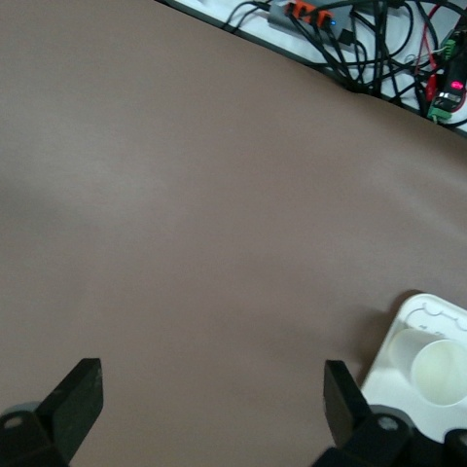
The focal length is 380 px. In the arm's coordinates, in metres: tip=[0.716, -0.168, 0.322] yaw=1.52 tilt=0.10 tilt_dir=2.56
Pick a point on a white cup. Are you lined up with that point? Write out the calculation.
White cup: pixel (435, 364)
Going straight down, the gripper lands at: (217, 285)
Gap right in the picture ≈ 0.244 m
Gap up in the picture ≈ -0.087 m
Picture right, in the arm's axes = (cos(yaw), sin(yaw)) = (cos(1.52), sin(1.52)) = (0.051, 0.999)
Picture up, in the arm's axes = (-sin(yaw), cos(yaw)) = (-0.999, 0.051)
Move = gap right × picture right + gap up × picture up = 0.244 × (0.051, 0.999) + (-0.087) × (-0.999, 0.051) = (0.099, 0.239) m
Goal = tip + move = (0.716, -0.168) + (0.099, 0.239) = (0.815, 0.071) m
Distance to move = √(0.099² + 0.239²) = 0.259 m
Lined up (within 0.02 m)? 0.259 ≥ 0.02, so no
